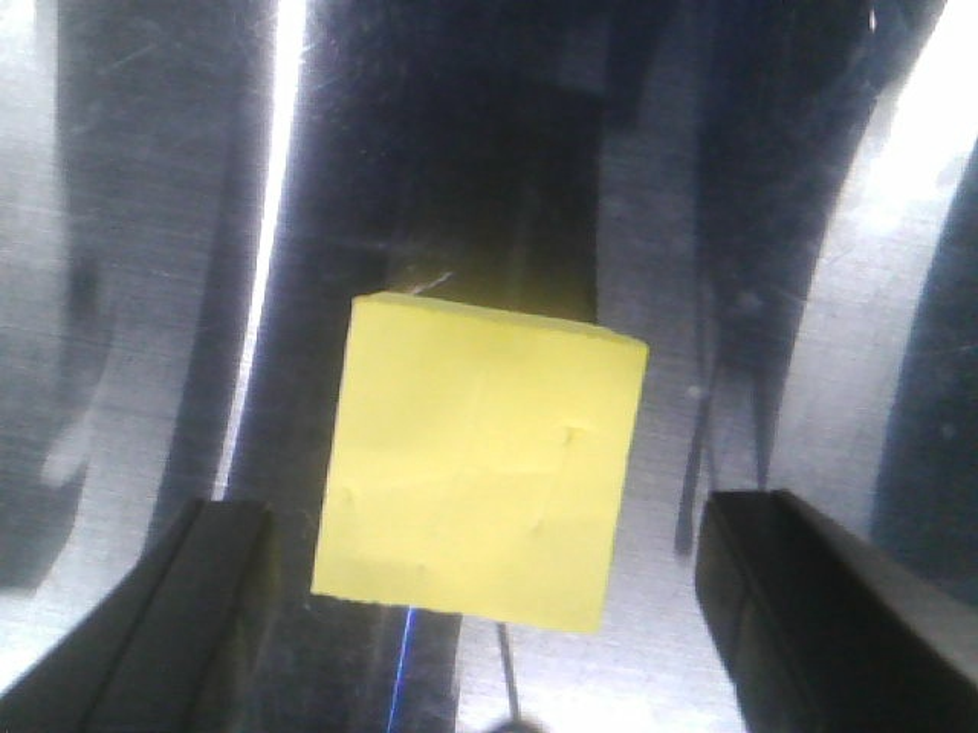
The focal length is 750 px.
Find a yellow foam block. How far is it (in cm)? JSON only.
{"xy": [483, 434], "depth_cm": 13.2}
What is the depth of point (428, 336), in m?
0.133
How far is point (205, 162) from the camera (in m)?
0.192
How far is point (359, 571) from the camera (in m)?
0.134
